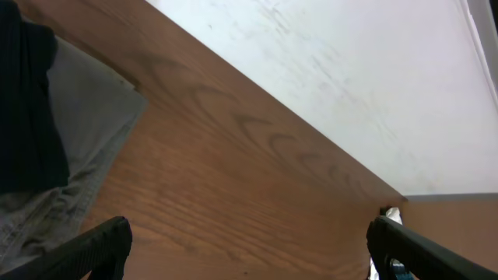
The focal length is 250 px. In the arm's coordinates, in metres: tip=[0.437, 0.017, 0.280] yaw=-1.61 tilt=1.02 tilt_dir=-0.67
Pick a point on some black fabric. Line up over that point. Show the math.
Black fabric: at (33, 162)
Going straight down, the gripper lands at: (86, 221)
Gap right in the picture ≈ -0.057 m
Gap up in the picture ≈ 0.051 m
Picture right, in the arm's axes = (cos(yaw), sin(yaw)) = (cos(-1.61), sin(-1.61)) = (-0.039, -0.999)
Picture up, in the arm's axes = (-sin(yaw), cos(yaw)) = (0.999, -0.039)
Move = gap right × picture right + gap up × picture up = -0.057 × (-0.039, -0.999) + 0.051 × (0.999, -0.039) = (0.053, 0.055) m
Goal = tip + move = (0.437, 0.017) + (0.053, 0.055) = (0.490, 0.072) m
Length of the move = √(0.053² + 0.055²) = 0.076 m
Lined up before moving (within 0.02 m)? 0.076 ≥ 0.02, so no
